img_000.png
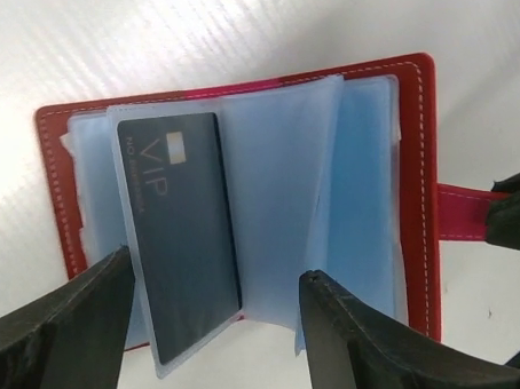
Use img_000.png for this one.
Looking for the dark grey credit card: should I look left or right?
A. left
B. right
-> A. left
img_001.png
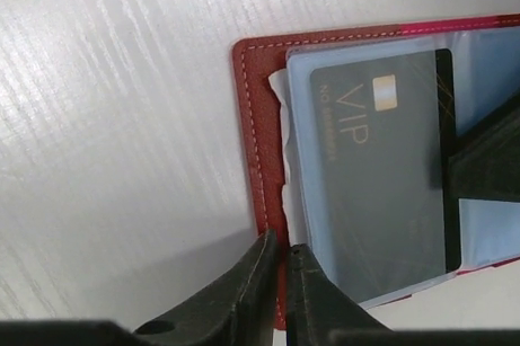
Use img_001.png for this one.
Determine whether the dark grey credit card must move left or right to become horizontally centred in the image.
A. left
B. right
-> A. left
